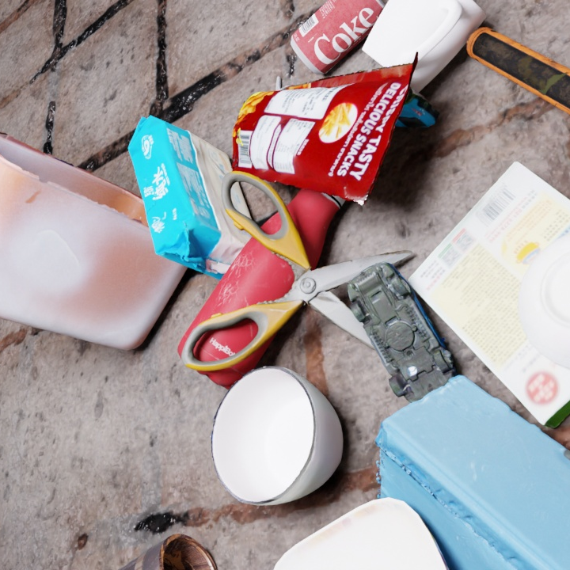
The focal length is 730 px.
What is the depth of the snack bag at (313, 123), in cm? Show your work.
Edges: (232, 131), (393, 131)
True size across the view ~ 14.9 cm
Size in the image = 393 - 232 = 161 px
Distance from the camera = focal length * true size / size in the image = 730 * 14.9 / 161 = 67.6 cm
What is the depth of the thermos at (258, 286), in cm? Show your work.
Edges: (324, 193), (203, 373)
True size across the view ~ 20.8 cm
Size in the image = sqrt((324 - 203)**2 + (373 - 193)**2) = 217 px
Distance from the camera = focal length * true size / size in the image = 730 * 20.8 / 217 = 70.0 cm
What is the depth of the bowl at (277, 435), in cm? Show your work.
Edges: (277, 366), (277, 504)
True size across the view ~ 12.0 cm
Size in the image = 504 - 366 = 138 px
Distance from the camera = focal length * true size / size in the image = 730 * 12.0 / 138 = 63.5 cm
